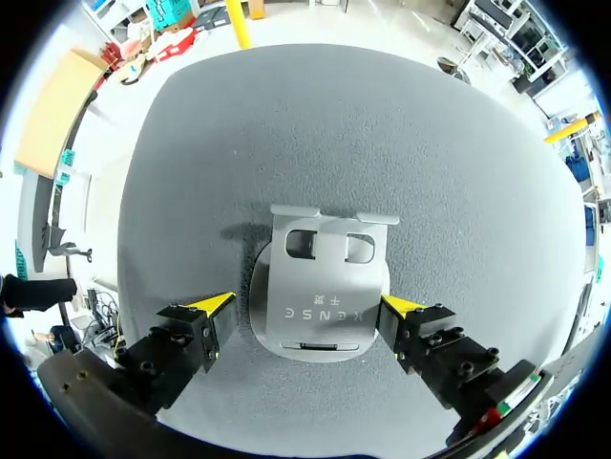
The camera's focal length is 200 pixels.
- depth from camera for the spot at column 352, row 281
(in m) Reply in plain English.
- About 0.096 metres from the camera.
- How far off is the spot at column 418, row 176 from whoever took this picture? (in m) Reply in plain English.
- I'd say 0.120 metres.
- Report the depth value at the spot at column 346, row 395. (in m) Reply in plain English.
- The spot at column 346, row 395 sits about 0.106 metres away.
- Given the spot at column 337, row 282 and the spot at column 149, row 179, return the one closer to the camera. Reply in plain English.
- It looks like the spot at column 337, row 282 is nearer.
